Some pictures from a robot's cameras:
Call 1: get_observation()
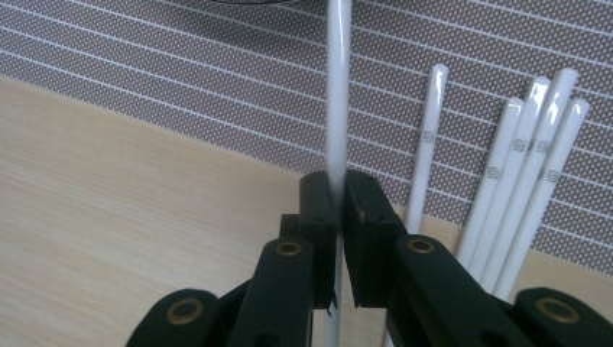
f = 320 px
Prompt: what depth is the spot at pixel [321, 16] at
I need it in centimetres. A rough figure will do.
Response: 16

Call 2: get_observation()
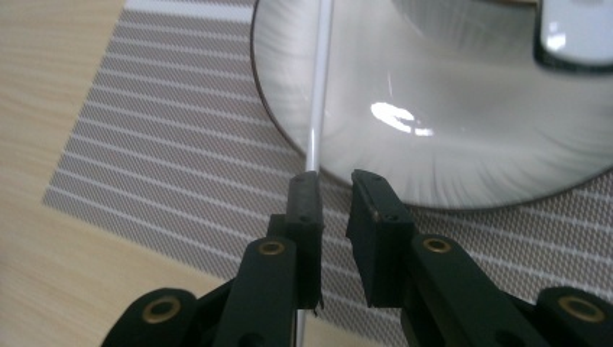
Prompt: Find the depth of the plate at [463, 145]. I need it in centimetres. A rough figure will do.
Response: 14

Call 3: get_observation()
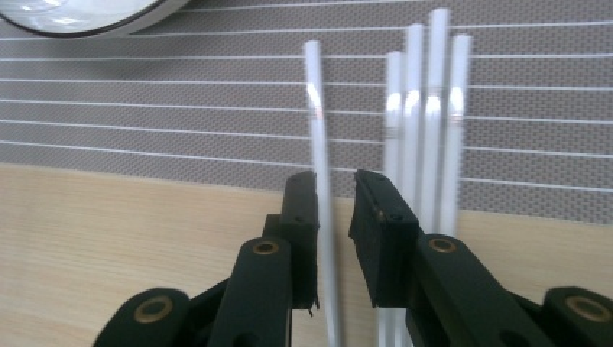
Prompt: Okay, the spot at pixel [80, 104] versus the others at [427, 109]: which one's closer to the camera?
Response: others at [427, 109]

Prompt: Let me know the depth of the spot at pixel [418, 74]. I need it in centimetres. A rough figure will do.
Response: 13

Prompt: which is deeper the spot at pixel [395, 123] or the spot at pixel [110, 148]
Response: spot at pixel [110, 148]

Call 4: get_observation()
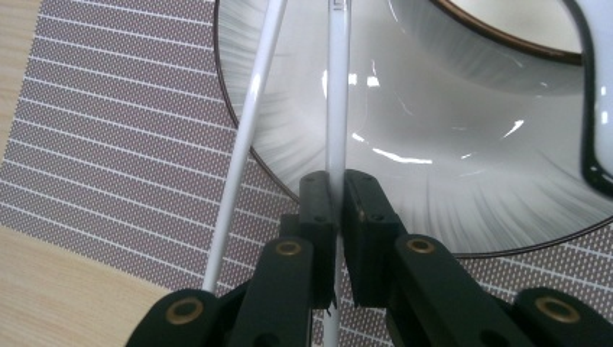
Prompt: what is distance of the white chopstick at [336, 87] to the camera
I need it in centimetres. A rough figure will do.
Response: 9

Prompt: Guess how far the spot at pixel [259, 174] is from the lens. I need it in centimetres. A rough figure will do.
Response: 16

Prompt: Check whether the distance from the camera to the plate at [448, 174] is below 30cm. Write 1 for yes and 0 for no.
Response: 1

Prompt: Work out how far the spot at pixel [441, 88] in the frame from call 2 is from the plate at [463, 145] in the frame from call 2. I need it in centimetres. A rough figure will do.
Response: 3

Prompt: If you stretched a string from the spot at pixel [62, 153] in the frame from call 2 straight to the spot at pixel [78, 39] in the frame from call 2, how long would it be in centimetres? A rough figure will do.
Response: 9

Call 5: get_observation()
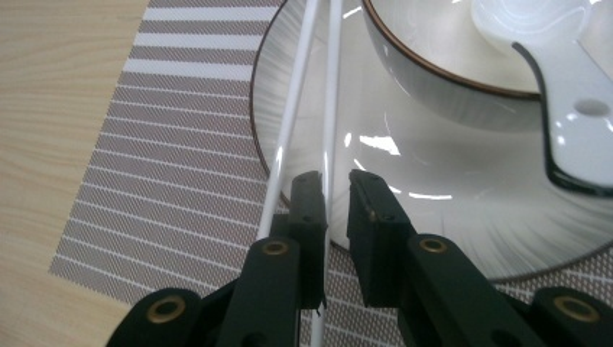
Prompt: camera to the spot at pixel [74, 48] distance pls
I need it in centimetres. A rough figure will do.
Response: 26

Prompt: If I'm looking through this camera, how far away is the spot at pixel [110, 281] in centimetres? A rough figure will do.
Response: 20

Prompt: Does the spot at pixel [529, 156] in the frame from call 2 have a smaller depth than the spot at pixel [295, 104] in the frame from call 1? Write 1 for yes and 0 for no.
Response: 1

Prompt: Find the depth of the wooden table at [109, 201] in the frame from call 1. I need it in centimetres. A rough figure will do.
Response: 18

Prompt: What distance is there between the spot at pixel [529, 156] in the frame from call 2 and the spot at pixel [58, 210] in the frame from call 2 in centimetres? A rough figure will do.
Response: 27

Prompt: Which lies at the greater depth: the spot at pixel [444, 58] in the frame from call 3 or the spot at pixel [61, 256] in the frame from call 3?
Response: spot at pixel [61, 256] in the frame from call 3

